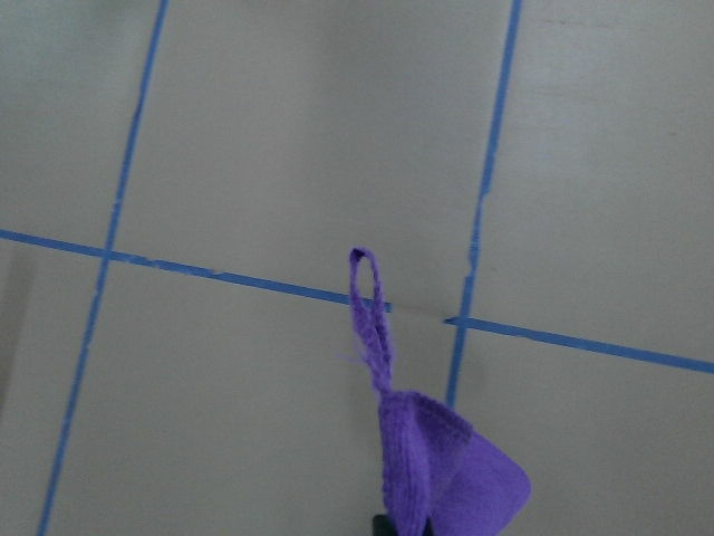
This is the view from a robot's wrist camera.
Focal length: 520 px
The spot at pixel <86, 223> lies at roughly 58.7 centimetres from the camera.
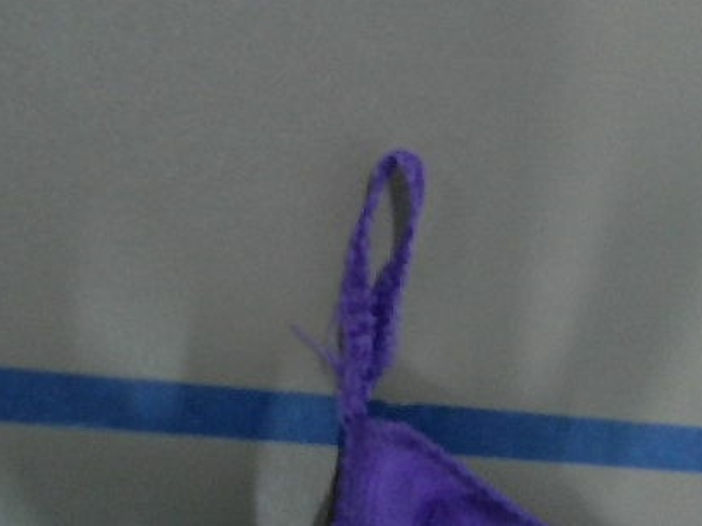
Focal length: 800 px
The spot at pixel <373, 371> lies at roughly 14.3 centimetres from the camera.
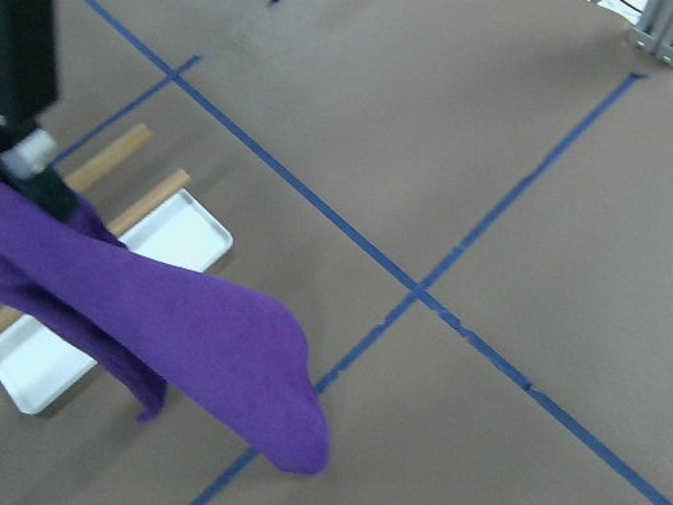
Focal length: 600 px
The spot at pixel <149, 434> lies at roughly 54.0 centimetres from the camera.
